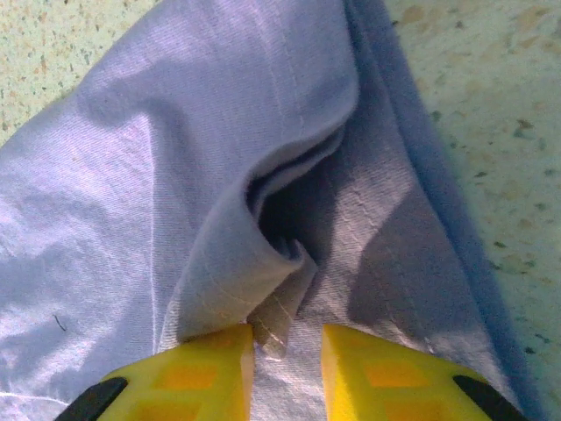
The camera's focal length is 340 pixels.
Let me know the depth of the point at (301, 149).
Answer:
I'd estimate 8.0 cm.
how much farther is the point at (20, 407) compared to the point at (153, 56)
Answer:
by 9.7 cm
Which is further off, the point at (529, 74) or the point at (22, 214)?
Answer:
It's the point at (22, 214).
Give me the range from the camera to the point at (536, 60).
Answer:
6.5 cm or so.
How far does the point at (382, 142) lie from the point of view of this shot?
Answer:
About 7.9 cm from the camera.
